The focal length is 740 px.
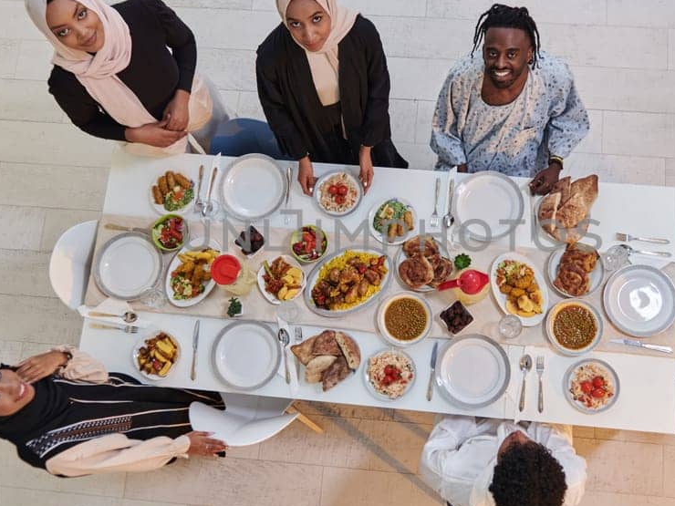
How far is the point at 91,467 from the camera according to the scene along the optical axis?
273 cm

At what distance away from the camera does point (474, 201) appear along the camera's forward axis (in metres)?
2.93

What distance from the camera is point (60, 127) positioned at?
13.6 feet

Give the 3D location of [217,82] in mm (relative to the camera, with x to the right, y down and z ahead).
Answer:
(-642, -927, 4041)

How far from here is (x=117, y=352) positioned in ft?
9.64

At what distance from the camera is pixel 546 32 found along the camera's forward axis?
3.87m

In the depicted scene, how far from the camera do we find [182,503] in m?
3.63

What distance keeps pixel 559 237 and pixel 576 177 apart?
0.95 meters

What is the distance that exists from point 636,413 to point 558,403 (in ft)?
0.92

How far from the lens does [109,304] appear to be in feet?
9.80

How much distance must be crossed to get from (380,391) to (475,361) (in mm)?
377

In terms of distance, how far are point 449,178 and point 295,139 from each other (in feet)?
2.12

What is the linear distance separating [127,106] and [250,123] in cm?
65

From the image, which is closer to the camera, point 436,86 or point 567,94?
point 567,94

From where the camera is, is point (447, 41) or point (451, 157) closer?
point (451, 157)

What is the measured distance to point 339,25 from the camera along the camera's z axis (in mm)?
2701

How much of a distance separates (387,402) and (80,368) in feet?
3.65

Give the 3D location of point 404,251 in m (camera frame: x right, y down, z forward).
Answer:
(0.27, -0.01, 2.88)

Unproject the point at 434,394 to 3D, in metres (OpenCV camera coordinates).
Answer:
(0.37, 0.53, 2.78)

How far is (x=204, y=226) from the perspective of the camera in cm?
303

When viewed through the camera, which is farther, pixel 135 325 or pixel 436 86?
pixel 436 86
